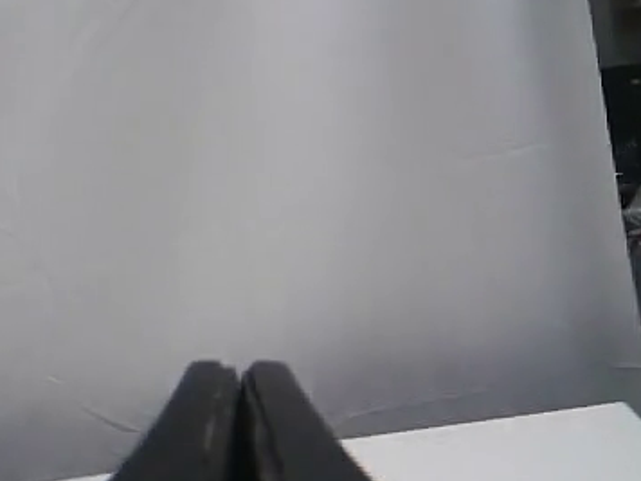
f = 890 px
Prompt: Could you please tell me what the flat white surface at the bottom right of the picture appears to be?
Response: A white tabletop

Prompt: Looking at this photo, what's the depth of the spot at [514, 143], in centimetres? Digits only.
Response: 83.4

Prompt: What distance separates the white curtain seen at [193, 98] from the camera, in centimetres? Digits only.
Response: 80.0

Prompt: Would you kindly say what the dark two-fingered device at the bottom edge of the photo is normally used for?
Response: It is used for grasping and moving objects.

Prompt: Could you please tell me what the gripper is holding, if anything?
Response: Nothing

